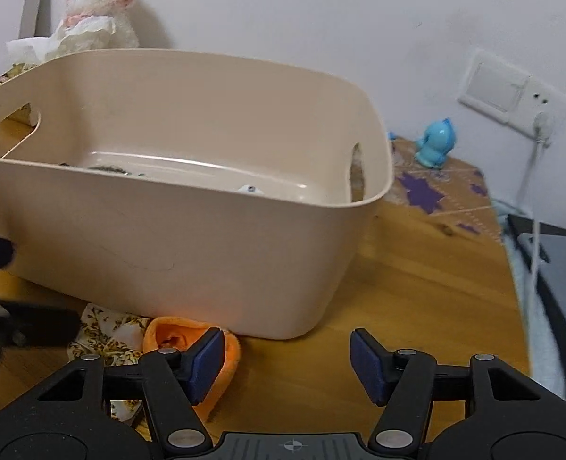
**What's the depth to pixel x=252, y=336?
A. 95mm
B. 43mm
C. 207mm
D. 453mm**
C.

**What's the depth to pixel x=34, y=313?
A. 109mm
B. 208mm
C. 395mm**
A.

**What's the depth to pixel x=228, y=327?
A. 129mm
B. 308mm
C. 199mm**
C.

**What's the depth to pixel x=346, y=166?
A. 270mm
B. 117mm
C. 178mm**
A.

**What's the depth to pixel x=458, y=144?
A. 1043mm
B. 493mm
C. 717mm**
B.

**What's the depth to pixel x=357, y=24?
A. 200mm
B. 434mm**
B.

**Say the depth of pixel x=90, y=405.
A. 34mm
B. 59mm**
B.

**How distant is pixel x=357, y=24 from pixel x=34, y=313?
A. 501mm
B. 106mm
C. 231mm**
A.

